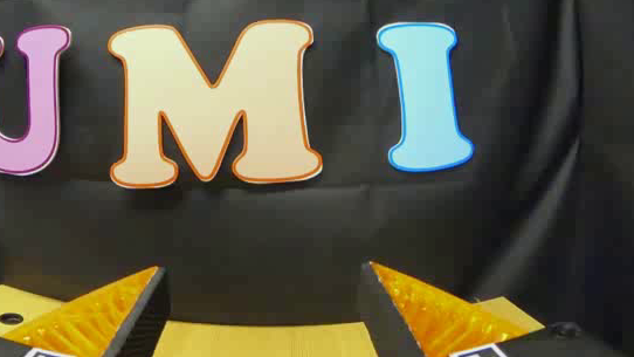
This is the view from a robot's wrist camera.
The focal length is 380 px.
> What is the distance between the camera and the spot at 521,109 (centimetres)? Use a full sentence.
The z-distance from the camera to the spot at 521,109 is 69.1 cm.
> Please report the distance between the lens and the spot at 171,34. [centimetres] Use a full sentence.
The camera sees the spot at 171,34 at a depth of 55.3 cm.
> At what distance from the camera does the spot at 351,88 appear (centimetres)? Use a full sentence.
The camera sees the spot at 351,88 at a depth of 62.8 cm.
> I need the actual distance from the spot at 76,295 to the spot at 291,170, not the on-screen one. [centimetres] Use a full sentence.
Measured point to point, the spot at 76,295 and the spot at 291,170 are 53.4 cm apart.
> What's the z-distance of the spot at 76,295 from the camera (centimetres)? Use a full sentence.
The image puts the spot at 76,295 at a depth of 62.4 cm.
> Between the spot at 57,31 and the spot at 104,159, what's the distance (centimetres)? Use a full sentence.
The segment joining the spot at 57,31 and the spot at 104,159 has a length of 28.3 cm.
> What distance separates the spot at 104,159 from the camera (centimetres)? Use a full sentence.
From where the picture was taken, the spot at 104,159 is about 57.9 cm away.
